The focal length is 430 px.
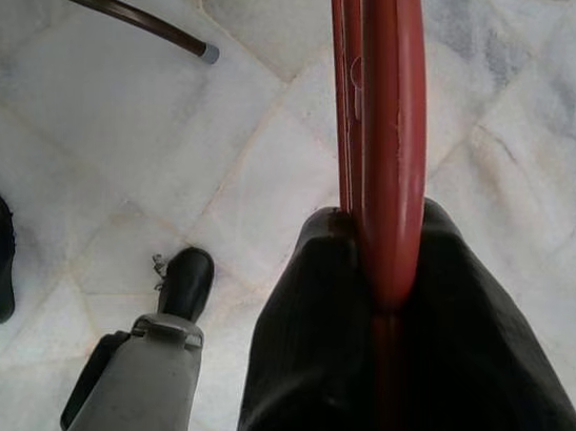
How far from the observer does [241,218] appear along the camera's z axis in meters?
0.668

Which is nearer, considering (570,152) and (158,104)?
(158,104)

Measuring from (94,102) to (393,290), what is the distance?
2.135ft

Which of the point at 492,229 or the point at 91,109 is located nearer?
the point at 91,109

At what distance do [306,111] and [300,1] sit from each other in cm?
16.7

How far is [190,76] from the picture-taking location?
631 millimetres

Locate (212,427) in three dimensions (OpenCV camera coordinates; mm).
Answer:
(-123, 344, 702)

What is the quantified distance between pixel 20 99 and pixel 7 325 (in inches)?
12.92

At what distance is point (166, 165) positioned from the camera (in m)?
0.642

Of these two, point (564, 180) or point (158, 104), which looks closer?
point (158, 104)

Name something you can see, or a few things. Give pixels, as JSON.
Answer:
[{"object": "red hanger", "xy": [386, 116]}]

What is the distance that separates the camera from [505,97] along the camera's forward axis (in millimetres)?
714

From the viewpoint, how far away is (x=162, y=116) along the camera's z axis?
63.2 cm

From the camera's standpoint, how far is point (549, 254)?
2.529 feet

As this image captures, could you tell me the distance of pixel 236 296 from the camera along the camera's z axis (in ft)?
2.236

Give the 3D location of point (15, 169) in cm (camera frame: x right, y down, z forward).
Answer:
(-38.8, -6.5, 61.5)

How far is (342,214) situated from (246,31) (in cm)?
62.6

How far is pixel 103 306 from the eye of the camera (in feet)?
2.149
